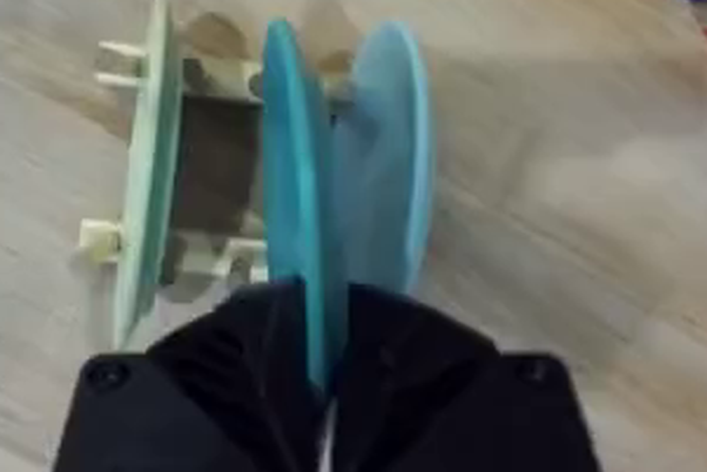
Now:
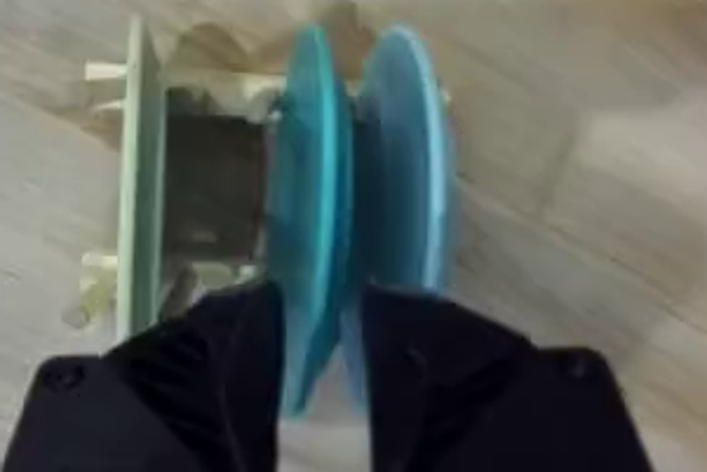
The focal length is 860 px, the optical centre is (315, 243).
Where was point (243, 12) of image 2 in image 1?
[237, 11]
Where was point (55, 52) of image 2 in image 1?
[62, 46]
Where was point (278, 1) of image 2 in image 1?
[269, 3]
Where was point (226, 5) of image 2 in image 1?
[222, 5]
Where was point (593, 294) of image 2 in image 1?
[552, 279]
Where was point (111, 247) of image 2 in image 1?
[108, 228]
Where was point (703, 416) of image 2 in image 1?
[652, 394]
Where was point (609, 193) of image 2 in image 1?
[566, 186]
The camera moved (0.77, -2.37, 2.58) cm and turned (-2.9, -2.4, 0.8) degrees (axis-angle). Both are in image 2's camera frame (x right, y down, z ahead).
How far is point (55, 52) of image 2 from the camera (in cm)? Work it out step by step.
Same point in image 1: (62, 46)
Lens distortion: small
Without the rotation = (62, 46) rotated by (2.9, 2.4, -0.8) degrees = (95, 5)
Shift in y = 5 − 52 = -47 px
Pixels from centre = 5 − 243 = -238 px
Depth = (focal length × move down − pixels from centre × move ahead) / shift = (860 × (-2.37) − (-238) × 2.58) / (-47) = (-2038.2 − (-614.04)) / (-47) = -1424.16 / (-47) = 30.3 cm
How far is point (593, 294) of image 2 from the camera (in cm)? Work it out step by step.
Same point in image 1: (552, 279)
Lens distortion: small
Without the rotation = (552, 279) rotated by (2.9, 2.4, -0.8) degrees = (591, 232)
Shift in y = 232 − 294 = -62 px
Pixels from centre = 232 − 243 = -11 px
Depth = (focal length × move down − pixels from centre × move ahead) / shift = (860 × (-2.37) − (-11) × 2.58) / (-62) = (-2038.2 − (-28.38)) / (-62) = -2009.82 / (-62) = 32.4 cm
